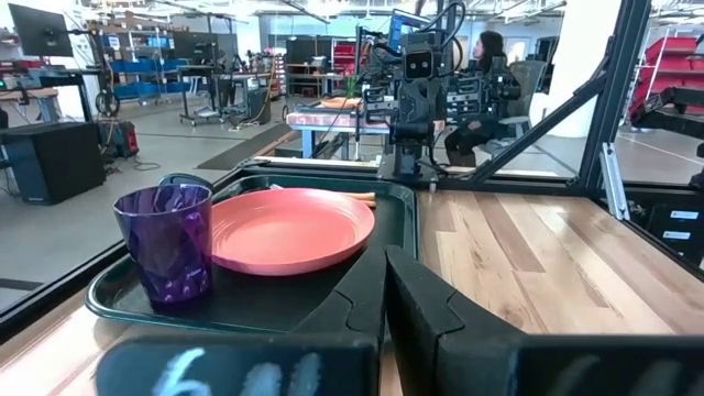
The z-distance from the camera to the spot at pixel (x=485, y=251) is 0.5m.
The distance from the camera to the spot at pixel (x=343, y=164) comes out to 0.8m.
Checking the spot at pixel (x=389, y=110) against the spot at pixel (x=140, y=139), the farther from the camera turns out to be the spot at pixel (x=140, y=139).
